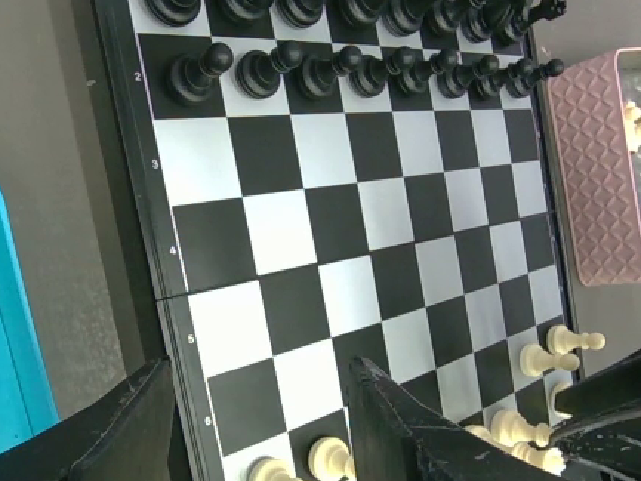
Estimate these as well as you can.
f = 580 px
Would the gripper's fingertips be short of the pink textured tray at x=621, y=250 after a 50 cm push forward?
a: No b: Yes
a: No
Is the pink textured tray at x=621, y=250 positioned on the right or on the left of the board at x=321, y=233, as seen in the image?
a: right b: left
a: right
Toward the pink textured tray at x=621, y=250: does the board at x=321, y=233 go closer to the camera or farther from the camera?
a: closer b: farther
b: farther
